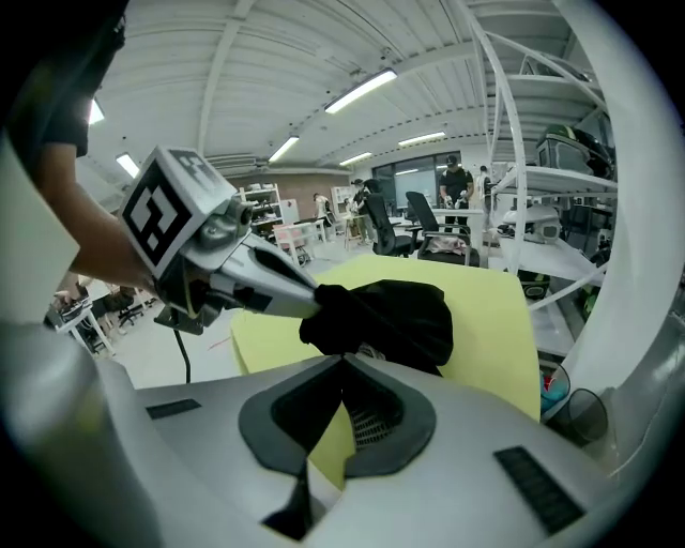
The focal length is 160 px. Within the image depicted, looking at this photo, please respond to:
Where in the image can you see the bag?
[397,315]

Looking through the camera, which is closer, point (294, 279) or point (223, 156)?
point (294, 279)

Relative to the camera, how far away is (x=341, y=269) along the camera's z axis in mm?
642

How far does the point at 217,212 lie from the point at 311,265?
9.546 ft

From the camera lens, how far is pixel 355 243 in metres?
3.99

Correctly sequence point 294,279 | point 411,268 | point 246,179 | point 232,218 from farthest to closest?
point 246,179, point 411,268, point 294,279, point 232,218

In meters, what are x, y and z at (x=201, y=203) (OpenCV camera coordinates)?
(-0.108, -0.054, 0.093)

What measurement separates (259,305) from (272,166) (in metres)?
5.39

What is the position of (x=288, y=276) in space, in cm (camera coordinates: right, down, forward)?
(-6.1, 0.1, 16.9)

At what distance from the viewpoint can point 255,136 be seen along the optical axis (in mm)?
2507

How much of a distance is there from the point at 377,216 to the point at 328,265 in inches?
56.45

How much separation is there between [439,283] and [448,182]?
2.61m

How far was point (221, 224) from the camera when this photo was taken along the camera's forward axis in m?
0.11

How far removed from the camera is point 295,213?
14.923 feet

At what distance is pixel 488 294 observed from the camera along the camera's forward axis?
1.042 ft

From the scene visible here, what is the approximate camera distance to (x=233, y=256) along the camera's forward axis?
0.399 ft

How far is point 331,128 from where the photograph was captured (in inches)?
116.96
